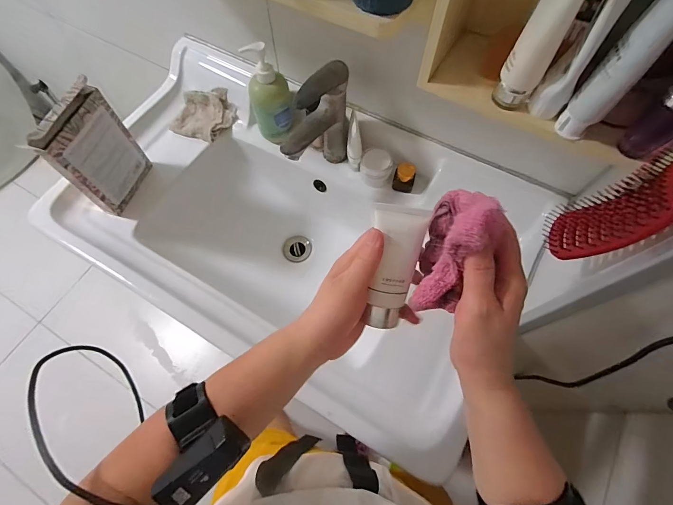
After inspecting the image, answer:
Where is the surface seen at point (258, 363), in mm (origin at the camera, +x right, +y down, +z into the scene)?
(-68, 98, 305)

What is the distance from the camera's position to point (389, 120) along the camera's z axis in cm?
58.9

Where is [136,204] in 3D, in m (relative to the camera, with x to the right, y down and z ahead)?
(-0.368, -0.088, 0.639)

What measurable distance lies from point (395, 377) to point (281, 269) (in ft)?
1.292

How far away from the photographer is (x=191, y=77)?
0.713 metres

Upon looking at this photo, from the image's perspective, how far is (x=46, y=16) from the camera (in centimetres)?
115.4

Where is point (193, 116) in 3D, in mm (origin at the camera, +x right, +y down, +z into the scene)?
(-287, -274, 697)

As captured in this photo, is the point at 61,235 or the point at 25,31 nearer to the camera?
the point at 61,235

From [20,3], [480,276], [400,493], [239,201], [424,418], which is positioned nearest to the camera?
[480,276]

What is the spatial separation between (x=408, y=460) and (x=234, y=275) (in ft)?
1.618

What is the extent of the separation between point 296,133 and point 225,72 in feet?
1.119

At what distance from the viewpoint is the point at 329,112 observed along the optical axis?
55.2cm

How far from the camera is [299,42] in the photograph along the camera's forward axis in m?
0.605

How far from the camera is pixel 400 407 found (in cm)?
50.1

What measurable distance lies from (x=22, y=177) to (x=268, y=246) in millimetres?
1488

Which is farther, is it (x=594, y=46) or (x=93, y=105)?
(x=93, y=105)

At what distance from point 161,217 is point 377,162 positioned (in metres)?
0.416

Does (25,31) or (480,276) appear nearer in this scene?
(480,276)

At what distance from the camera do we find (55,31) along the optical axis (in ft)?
3.923

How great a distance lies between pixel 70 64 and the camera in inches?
50.45

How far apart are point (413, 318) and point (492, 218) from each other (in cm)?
12.9

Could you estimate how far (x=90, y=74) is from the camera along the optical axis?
4.321 ft

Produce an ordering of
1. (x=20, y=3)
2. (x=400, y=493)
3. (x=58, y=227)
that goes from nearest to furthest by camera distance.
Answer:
1. (x=400, y=493)
2. (x=58, y=227)
3. (x=20, y=3)
